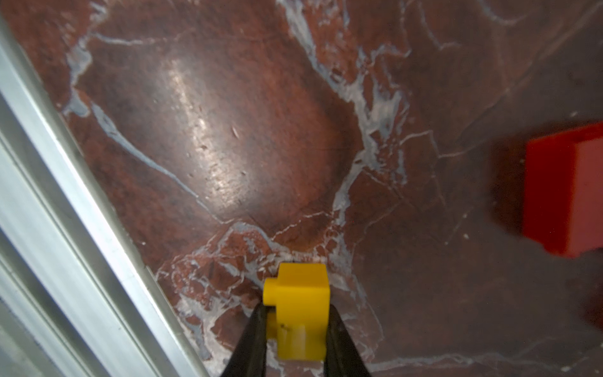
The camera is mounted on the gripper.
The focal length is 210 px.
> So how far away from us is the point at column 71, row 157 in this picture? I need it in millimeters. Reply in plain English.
Depth: 74 mm.
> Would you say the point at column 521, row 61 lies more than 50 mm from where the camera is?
yes
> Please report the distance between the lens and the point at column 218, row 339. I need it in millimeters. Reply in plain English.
Around 98 mm.
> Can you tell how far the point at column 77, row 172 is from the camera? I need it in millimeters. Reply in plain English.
The depth is 76 mm.
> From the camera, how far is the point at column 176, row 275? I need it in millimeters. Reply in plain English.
The depth is 89 mm.
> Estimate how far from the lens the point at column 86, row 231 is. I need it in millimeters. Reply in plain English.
I'd say 81 mm.
